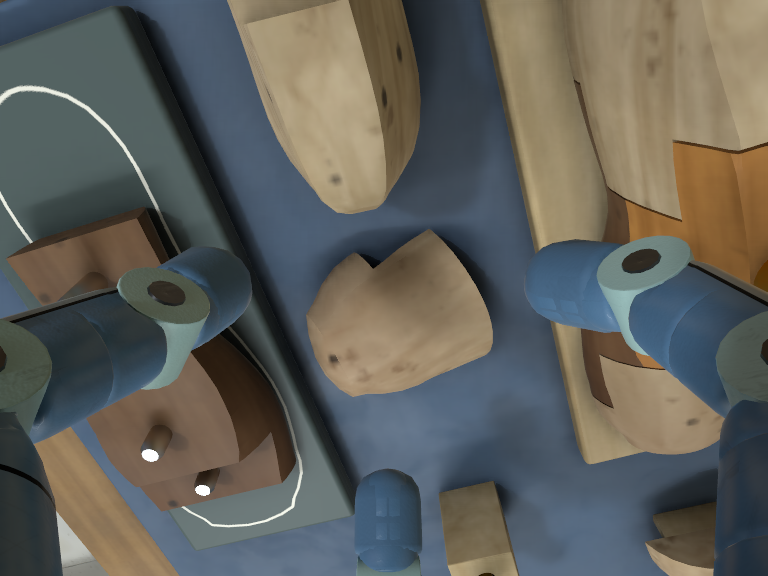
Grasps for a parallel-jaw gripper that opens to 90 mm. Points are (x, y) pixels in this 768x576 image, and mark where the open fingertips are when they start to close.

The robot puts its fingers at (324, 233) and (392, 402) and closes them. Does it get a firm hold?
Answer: Yes

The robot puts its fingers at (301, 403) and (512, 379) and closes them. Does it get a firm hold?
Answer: No

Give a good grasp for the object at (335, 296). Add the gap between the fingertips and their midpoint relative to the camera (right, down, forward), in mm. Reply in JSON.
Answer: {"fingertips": [[286, 322], [515, 305]], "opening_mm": 90, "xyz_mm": [6, 10, 217]}

